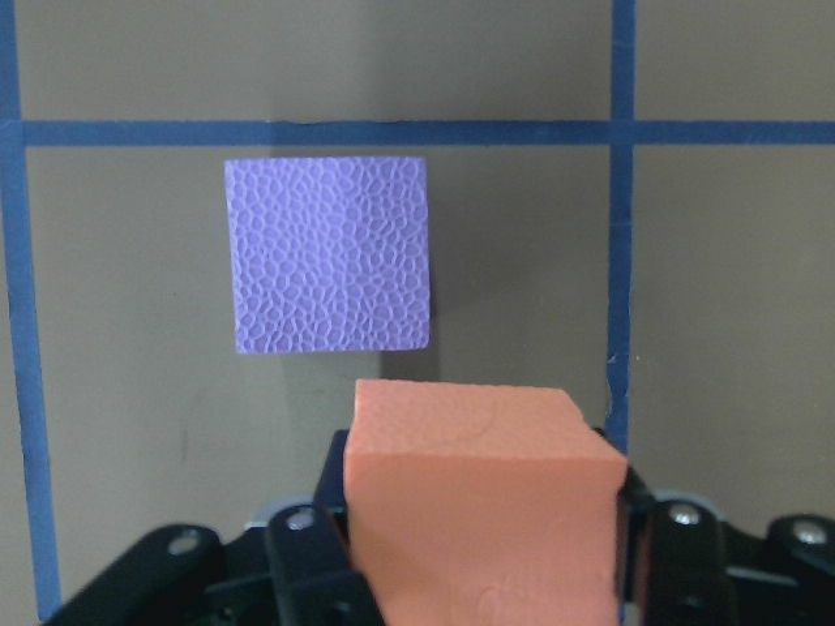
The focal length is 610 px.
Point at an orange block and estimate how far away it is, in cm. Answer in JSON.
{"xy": [483, 488], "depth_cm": 11.5}
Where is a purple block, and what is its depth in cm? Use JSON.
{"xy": [329, 234], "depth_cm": 17.6}
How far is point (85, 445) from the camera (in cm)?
24.1
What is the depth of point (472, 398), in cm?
15.2
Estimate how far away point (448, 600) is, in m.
0.118
